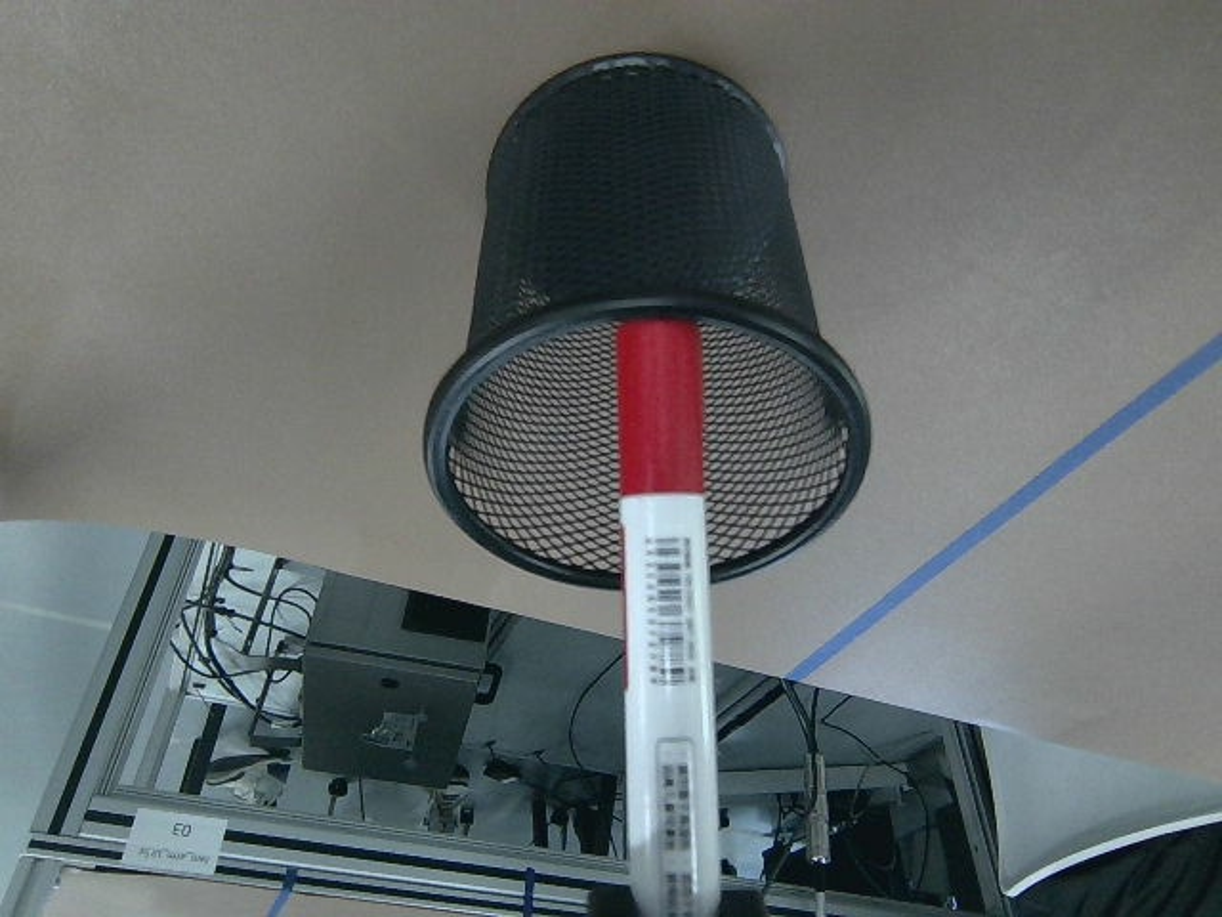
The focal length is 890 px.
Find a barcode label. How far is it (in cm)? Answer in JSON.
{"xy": [669, 554], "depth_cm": 14.5}
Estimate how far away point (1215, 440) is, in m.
0.327
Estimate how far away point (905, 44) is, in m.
0.220
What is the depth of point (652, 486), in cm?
14.7
